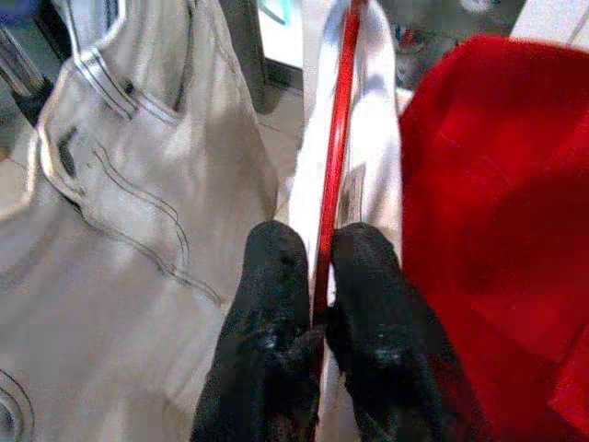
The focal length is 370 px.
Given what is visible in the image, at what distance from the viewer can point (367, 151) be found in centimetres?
12.5

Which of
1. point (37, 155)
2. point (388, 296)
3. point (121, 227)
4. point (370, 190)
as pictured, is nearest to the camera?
point (388, 296)

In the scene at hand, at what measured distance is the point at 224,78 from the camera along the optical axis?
33.2 cm

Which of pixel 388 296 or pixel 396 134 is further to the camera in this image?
pixel 396 134

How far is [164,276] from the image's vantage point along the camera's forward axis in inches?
11.66

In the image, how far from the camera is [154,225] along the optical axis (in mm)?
273

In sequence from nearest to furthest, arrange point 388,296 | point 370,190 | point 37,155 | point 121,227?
point 388,296 < point 370,190 < point 37,155 < point 121,227

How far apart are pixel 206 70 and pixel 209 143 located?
5.9cm

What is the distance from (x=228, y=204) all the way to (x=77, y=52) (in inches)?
8.18

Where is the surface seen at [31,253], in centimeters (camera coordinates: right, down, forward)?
(-13.3, 1.8, 18.8)

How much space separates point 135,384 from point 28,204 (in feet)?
0.54

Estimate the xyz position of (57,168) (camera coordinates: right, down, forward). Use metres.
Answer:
(-0.117, -0.024, 0.183)

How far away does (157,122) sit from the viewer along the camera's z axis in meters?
0.25

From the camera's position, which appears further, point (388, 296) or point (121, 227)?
point (121, 227)

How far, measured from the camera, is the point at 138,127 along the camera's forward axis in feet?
0.78

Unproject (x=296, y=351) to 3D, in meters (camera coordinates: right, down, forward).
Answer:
(0.000, 0.022, 0.061)

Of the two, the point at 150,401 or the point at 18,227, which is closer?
the point at 18,227

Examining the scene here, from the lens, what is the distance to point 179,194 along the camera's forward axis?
29.3 centimetres

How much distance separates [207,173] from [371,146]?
226 millimetres

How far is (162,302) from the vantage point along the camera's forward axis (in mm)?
300

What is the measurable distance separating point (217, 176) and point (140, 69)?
13.6 cm

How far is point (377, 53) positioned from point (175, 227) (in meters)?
0.22

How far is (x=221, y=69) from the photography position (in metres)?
0.33
